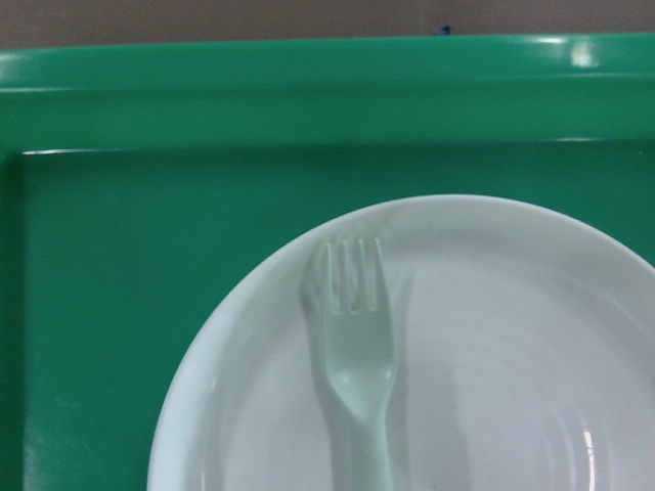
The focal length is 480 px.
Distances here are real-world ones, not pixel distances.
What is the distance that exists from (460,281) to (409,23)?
96mm

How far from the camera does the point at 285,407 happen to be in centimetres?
15.8

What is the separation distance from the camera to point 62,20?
17.7 cm

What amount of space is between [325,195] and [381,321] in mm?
48

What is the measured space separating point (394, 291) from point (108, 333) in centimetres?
10.1

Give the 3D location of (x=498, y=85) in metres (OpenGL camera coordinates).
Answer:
(0.051, 0.049, -0.142)

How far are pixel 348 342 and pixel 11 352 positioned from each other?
11.7 cm

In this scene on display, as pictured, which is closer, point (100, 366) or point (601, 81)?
point (601, 81)

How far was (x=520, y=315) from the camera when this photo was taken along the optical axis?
0.523 feet

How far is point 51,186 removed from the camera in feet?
0.555

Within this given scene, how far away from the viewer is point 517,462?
0.155 metres

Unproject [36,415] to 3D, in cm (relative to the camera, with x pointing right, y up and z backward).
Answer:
(-10.2, -5.8, -16.5)

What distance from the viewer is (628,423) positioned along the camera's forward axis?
0.154 m

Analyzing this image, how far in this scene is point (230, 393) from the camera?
157 millimetres

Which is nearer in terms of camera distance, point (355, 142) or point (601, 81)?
point (601, 81)

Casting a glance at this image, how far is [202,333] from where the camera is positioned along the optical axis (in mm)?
156

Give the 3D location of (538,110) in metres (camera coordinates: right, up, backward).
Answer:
(0.068, 0.044, -0.154)

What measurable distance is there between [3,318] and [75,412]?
41 mm

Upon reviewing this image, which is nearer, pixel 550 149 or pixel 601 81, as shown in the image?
pixel 601 81

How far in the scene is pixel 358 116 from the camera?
154 mm

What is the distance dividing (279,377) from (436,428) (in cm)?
5.4
